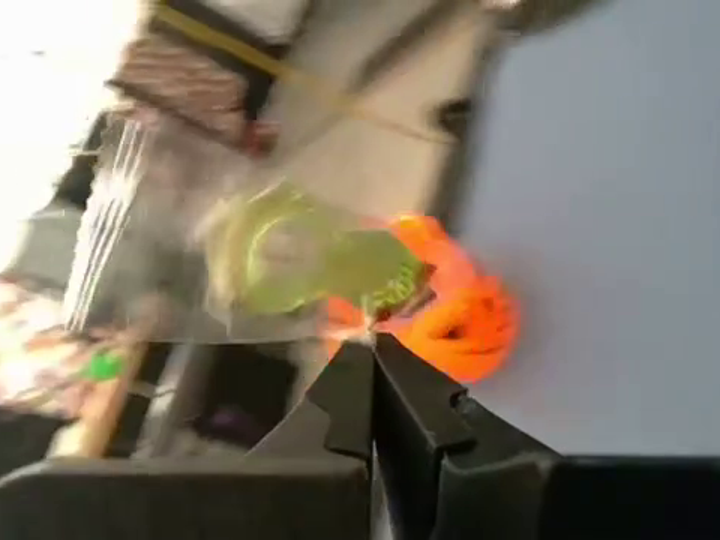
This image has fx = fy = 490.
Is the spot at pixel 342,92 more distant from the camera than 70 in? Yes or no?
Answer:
yes
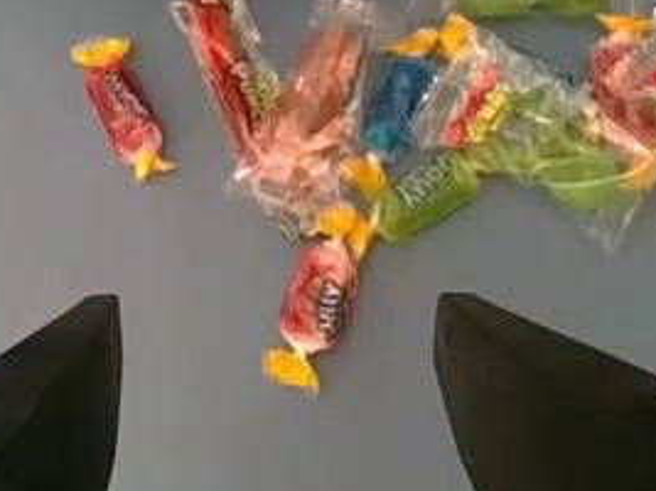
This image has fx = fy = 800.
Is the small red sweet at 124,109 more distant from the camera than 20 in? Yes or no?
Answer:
no
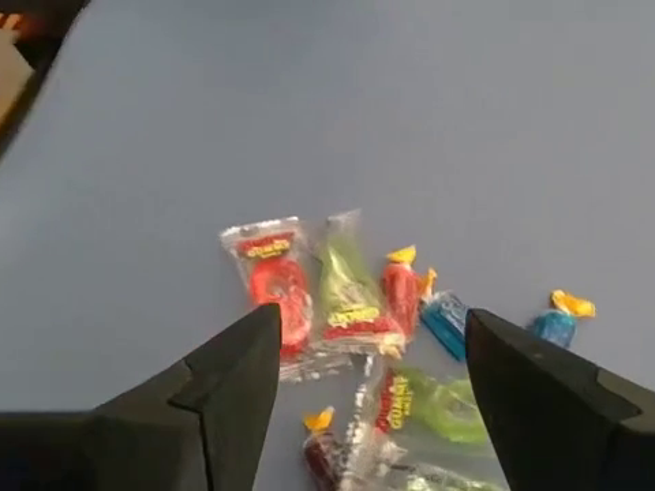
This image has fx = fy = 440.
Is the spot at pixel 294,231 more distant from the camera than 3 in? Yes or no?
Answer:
yes
